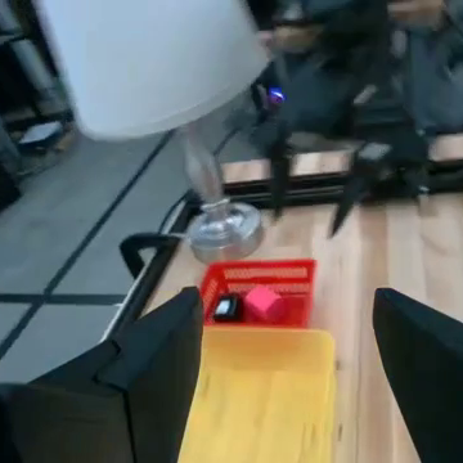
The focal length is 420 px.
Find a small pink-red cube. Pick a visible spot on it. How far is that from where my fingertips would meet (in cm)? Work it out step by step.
Where the fingertips would meet: at (292, 308), depth: about 11.0 cm
Small pink-red cube: at (264, 302), depth: about 53.7 cm
Ahead = object depth - fingertip depth = 53.7 - 11.0 = 42.7 cm
Right of the fingertips: about 0.3 cm
Down from the fingertips: about 6.7 cm
Total distance = sqrt(ahead^2 + right^2 + down^2) = sqrt(42.7^2 + 0.3^2 + 6.7^2) = 43.2 cm
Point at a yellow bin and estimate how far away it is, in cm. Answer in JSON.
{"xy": [260, 419], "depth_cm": 45.1}
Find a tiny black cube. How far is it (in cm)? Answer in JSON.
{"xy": [229, 304], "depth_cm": 55.2}
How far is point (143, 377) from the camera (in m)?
0.07
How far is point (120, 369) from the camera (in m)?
0.07
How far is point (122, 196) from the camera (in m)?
2.90
